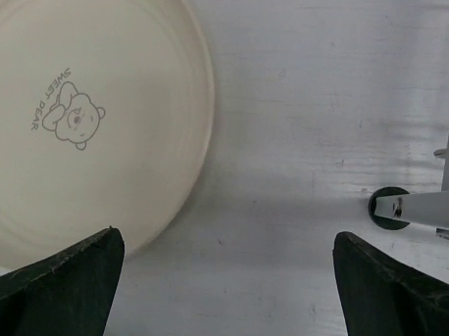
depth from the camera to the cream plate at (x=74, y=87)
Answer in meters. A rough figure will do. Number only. 0.24
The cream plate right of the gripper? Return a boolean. False
